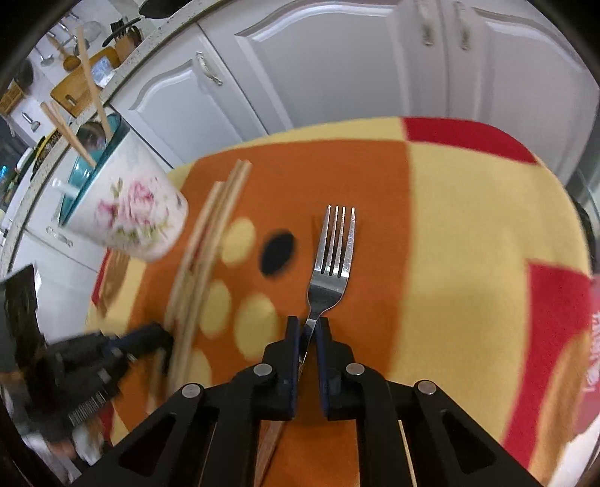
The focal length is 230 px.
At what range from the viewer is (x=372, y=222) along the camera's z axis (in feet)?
0.476

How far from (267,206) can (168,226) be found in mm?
106

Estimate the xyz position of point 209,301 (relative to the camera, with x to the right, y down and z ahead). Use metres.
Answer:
(-0.071, 0.027, 0.166)

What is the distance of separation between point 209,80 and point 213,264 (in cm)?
50.3

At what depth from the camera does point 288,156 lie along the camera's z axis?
20.2 centimetres

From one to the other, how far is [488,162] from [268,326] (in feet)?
0.694

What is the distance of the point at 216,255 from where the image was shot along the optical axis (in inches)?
7.08

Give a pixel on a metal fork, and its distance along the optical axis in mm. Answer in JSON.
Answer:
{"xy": [332, 255], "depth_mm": 143}

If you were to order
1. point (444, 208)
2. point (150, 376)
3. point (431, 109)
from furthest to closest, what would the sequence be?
point (431, 109) > point (150, 376) > point (444, 208)

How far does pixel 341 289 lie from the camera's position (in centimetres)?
13.4

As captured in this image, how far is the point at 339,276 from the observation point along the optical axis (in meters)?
0.137

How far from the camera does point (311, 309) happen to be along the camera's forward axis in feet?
0.443

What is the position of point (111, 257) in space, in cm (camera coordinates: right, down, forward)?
(-30.8, -1.4, 27.9)

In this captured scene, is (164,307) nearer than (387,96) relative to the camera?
Yes

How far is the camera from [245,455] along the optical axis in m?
0.043

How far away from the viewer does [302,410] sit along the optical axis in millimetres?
113

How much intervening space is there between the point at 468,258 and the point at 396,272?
48 millimetres

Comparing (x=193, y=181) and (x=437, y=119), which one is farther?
(x=193, y=181)
